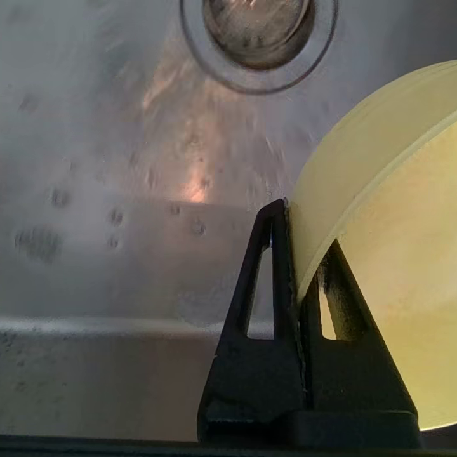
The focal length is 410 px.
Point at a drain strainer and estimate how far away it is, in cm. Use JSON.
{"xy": [258, 40], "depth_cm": 29.1}
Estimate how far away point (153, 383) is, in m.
0.313
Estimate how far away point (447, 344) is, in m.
0.179
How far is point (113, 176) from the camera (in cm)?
30.1
